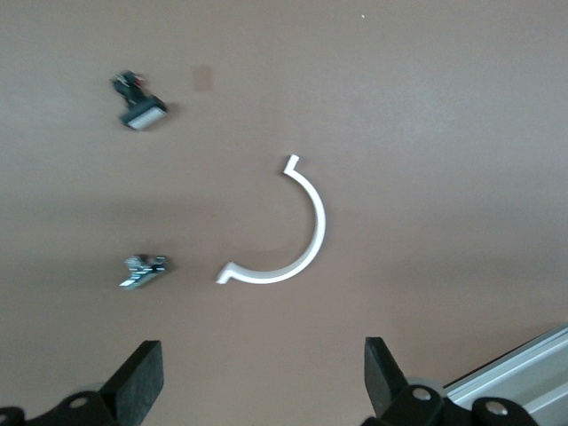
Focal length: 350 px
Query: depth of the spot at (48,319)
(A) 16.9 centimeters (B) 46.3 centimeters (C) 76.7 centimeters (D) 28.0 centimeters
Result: (B) 46.3 centimeters
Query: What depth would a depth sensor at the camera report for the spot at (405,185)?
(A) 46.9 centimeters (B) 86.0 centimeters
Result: (A) 46.9 centimeters
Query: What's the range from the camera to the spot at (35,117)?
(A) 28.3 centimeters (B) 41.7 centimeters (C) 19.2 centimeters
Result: (B) 41.7 centimeters
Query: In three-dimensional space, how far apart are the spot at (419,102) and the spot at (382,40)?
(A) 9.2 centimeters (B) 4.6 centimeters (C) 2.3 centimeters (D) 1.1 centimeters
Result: (A) 9.2 centimeters
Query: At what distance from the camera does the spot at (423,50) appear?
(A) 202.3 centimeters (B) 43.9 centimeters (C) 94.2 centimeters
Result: (B) 43.9 centimeters
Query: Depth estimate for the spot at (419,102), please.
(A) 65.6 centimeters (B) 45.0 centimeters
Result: (B) 45.0 centimeters
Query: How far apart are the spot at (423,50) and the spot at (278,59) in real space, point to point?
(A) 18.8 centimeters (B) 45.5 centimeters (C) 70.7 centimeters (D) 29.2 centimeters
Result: (A) 18.8 centimeters
